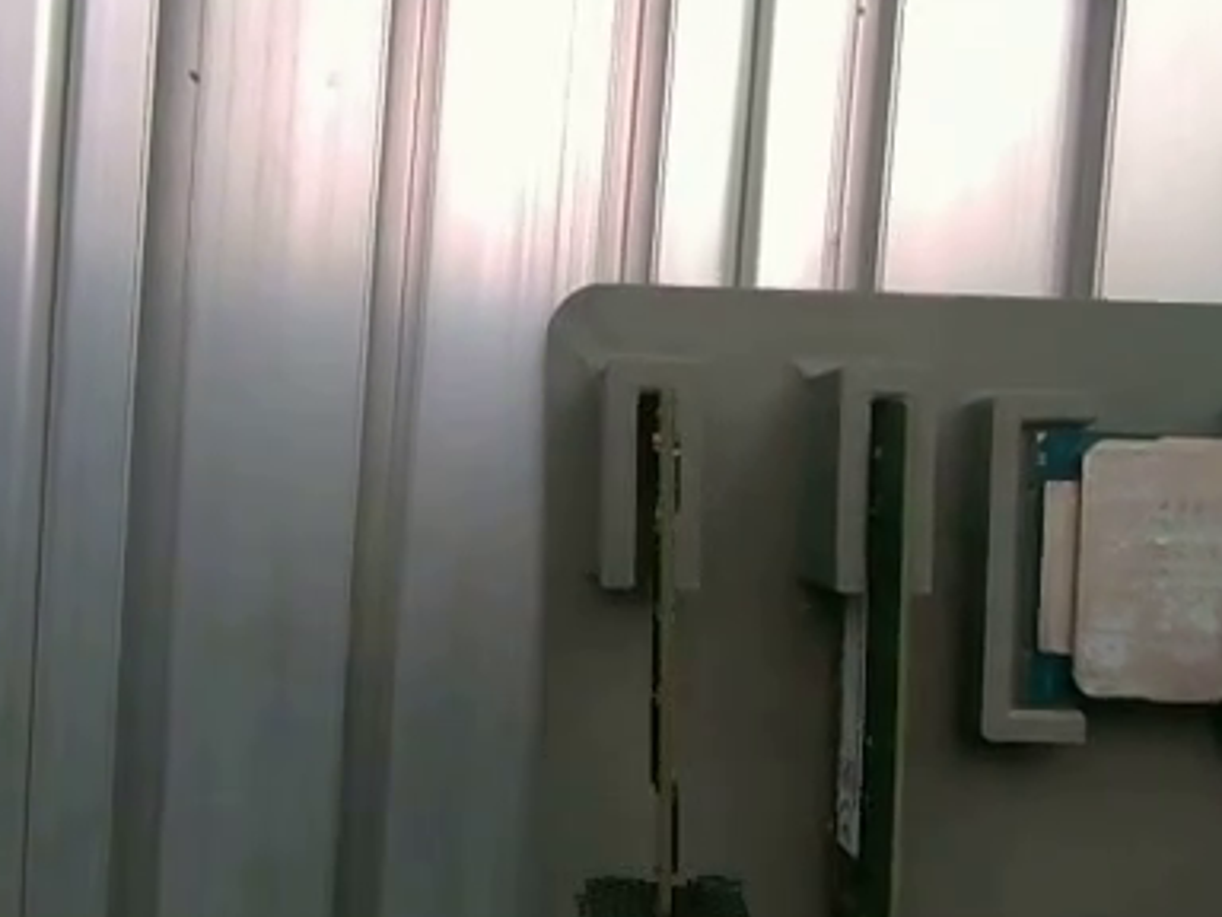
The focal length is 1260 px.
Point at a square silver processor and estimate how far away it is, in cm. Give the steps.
Position in the image: (1188, 539)
Edge pixels: (1182, 440), (1182, 702)
Size in the image = 702 - 440 = 262 px
True size ≈ 4.3 cm
Distance from the camera = focal length · true size / size in the image = 1260 · 4.3 / 262 = 20.7 cm
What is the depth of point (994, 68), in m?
0.22
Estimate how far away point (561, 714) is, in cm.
21.8
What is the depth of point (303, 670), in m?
0.22
